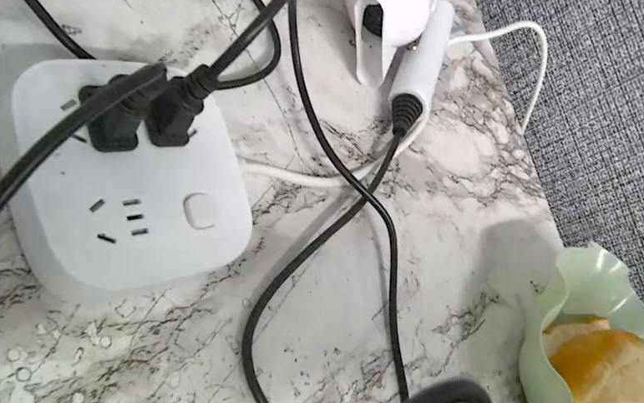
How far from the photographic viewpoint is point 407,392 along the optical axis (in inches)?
13.70

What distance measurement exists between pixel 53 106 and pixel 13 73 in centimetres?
4.3

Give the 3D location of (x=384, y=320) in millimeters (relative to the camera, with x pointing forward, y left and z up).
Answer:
(361, -43, -74)

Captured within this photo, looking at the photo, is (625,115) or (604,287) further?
(625,115)

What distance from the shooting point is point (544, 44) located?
1.847 feet

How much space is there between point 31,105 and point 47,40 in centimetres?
6.0

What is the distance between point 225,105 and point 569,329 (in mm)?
319

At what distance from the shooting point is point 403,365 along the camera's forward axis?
0.360 metres

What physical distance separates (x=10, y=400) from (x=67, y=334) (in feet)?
0.097

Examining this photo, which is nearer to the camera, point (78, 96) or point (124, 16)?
point (78, 96)

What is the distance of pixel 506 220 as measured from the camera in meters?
0.501

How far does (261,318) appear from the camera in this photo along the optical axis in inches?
11.89

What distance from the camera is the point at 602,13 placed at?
22.28 inches

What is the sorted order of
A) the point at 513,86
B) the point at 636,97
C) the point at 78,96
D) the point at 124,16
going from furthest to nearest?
the point at 513,86 > the point at 636,97 > the point at 124,16 > the point at 78,96

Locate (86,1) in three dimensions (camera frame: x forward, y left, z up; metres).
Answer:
(0.294, 0.115, 0.092)

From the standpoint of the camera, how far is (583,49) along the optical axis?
0.583m

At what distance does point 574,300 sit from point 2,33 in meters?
0.444

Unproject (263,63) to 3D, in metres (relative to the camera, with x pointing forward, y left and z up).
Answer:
(0.362, 0.035, 0.081)

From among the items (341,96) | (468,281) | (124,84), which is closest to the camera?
(124,84)

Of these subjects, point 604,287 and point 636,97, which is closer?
point 604,287

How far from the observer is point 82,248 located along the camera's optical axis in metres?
0.225

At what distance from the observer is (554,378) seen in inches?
14.41

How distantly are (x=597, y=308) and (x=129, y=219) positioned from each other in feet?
1.386
